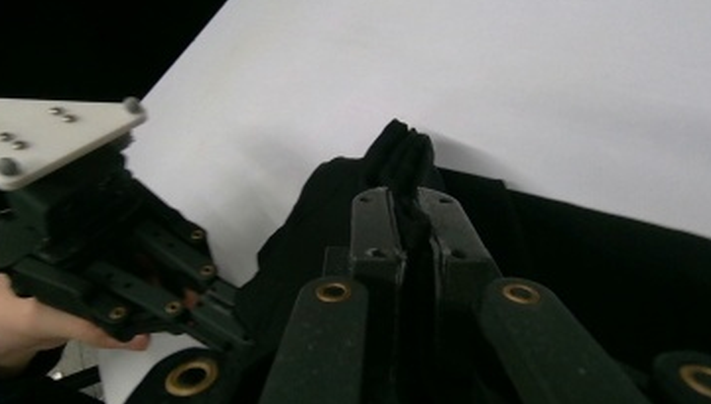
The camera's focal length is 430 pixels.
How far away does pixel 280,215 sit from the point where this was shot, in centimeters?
26.7 centimeters

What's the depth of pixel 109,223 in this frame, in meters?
0.211 meters

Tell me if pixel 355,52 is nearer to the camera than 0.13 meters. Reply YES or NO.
NO

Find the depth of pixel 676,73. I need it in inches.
6.6 inches

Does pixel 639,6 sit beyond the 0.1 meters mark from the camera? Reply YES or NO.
YES

